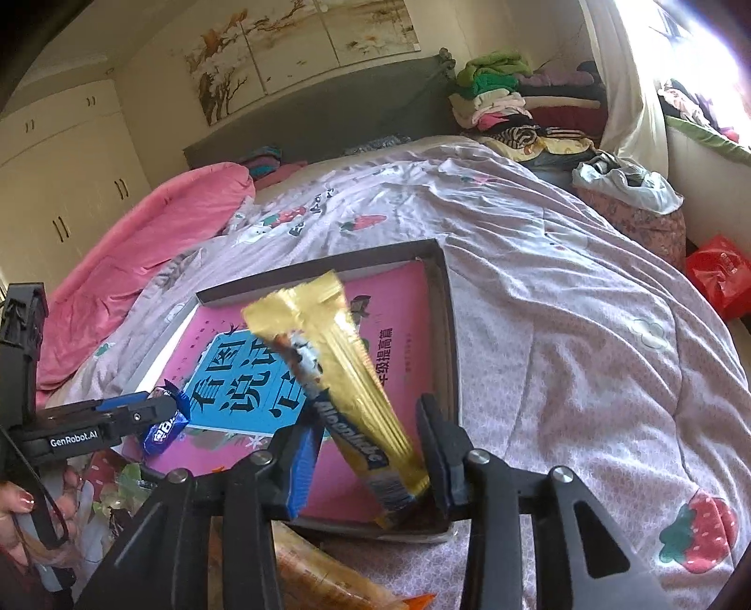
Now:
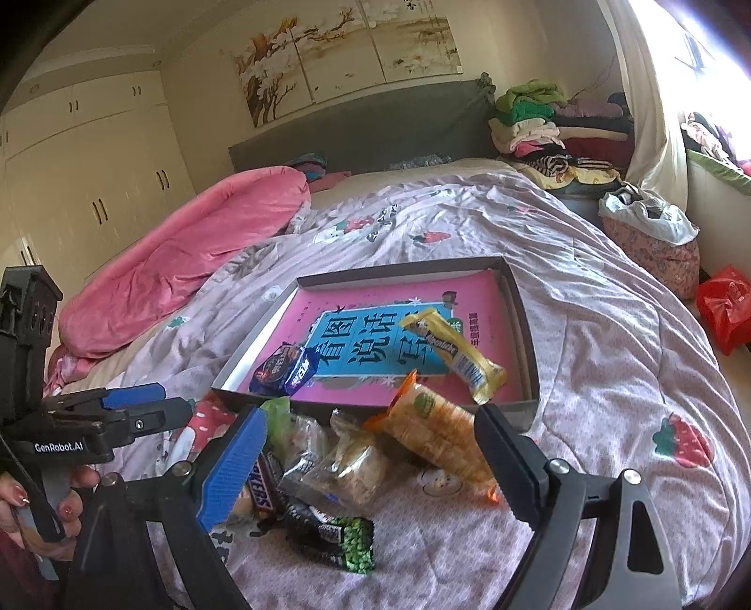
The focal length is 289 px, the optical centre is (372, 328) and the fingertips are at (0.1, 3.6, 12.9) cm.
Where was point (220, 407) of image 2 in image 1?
[107, 460]
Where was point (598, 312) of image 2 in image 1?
[584, 318]
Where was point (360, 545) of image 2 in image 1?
out of view
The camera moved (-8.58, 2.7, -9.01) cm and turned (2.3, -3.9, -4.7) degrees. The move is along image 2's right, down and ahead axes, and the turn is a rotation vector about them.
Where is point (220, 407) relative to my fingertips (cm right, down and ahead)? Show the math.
Match in image 1: (107, 460)
Lens distortion: too large to triangulate
Depth ≈ 26.9 cm
Right of the camera ≈ -16.2 cm
Down from the camera ≈ 8.4 cm
From the fingertips = (right, down, depth) − fingertips = (-16.2, 8.4, 26.9) − (0.1, 3.6, 12.9) = (-16.3, 4.8, 14.0) cm
Between the fingers? no
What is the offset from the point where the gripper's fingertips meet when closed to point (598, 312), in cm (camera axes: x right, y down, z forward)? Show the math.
Match in image 1: (584, 318)
Lens distortion: too large to triangulate
Depth ≈ 22.8 cm
Right of the camera ≈ 23.1 cm
Down from the camera ≈ -1.6 cm
From the fingertips = (right, down, depth) − fingertips = (23.1, -1.6, 22.8) − (0.1, 3.6, 12.9) = (23.0, -5.2, 9.9) cm
Between the fingers? no
